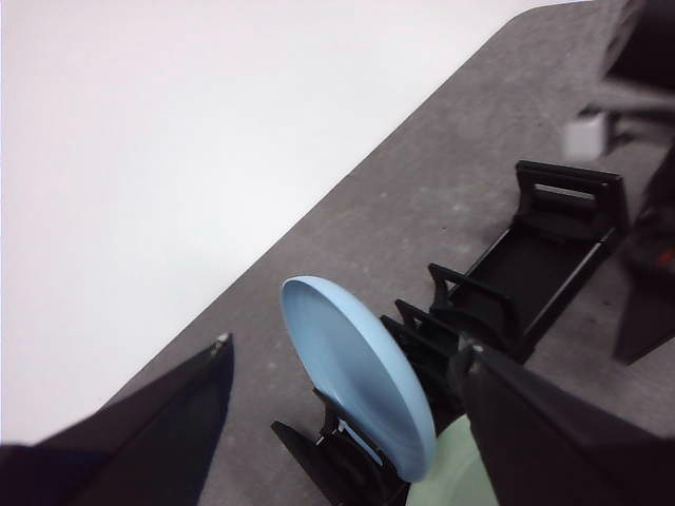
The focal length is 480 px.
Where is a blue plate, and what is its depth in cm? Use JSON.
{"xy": [354, 363], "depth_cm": 45.7}
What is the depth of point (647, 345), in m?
0.280
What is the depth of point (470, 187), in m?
0.692
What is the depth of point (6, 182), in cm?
62.3
